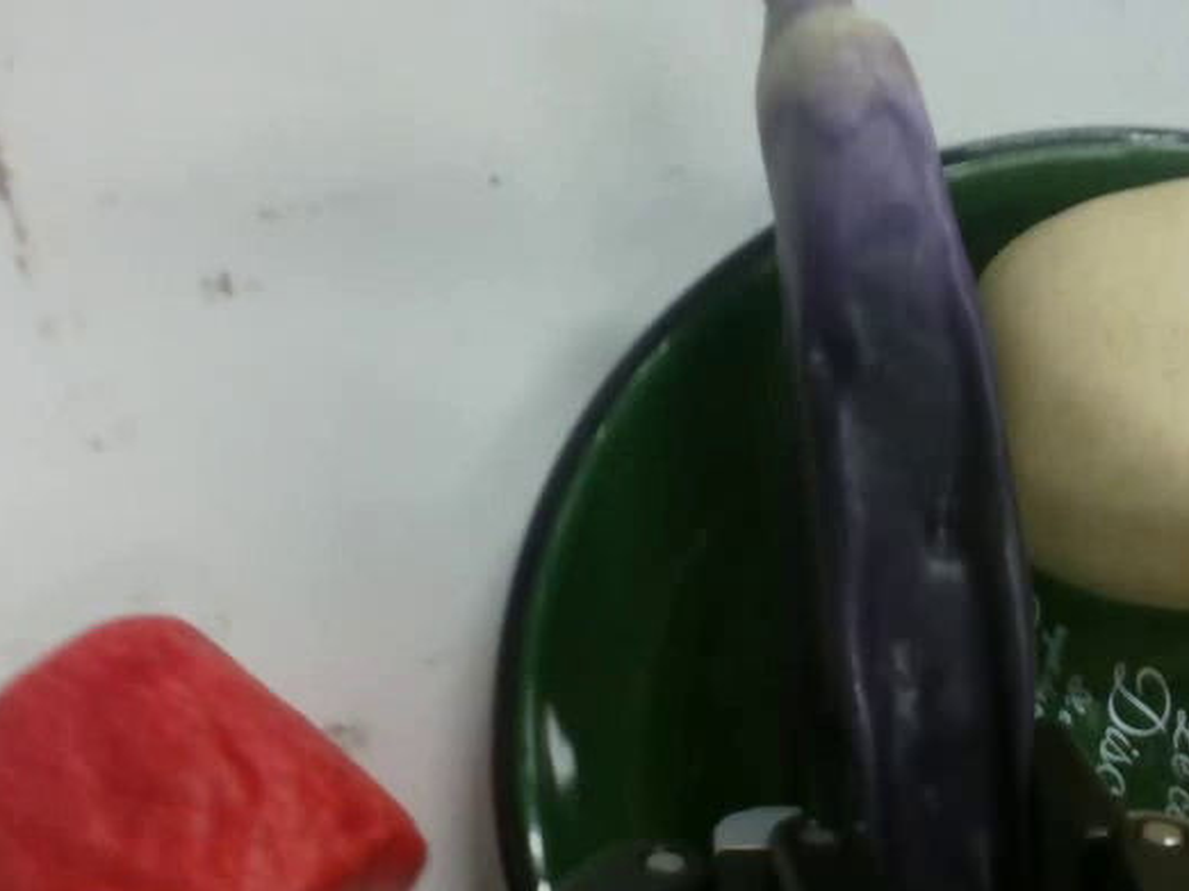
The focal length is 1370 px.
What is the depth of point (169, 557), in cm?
27.5
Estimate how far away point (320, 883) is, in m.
0.20
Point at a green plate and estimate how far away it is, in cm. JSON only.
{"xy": [652, 671], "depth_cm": 25.2}
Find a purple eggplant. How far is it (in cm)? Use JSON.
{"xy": [921, 575], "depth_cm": 16.4}
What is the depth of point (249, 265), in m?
0.29
